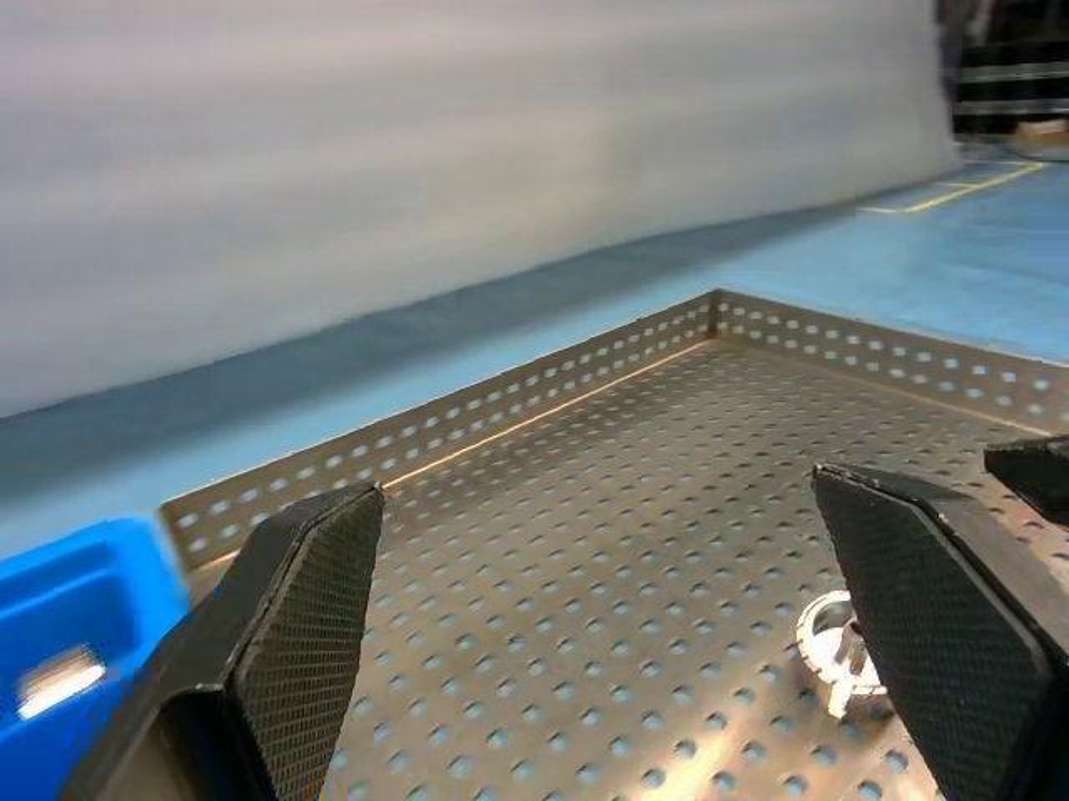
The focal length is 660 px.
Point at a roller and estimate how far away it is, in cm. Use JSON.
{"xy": [835, 641], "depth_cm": 23.6}
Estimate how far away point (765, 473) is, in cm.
35.3
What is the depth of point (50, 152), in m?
0.463
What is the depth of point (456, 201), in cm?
63.7
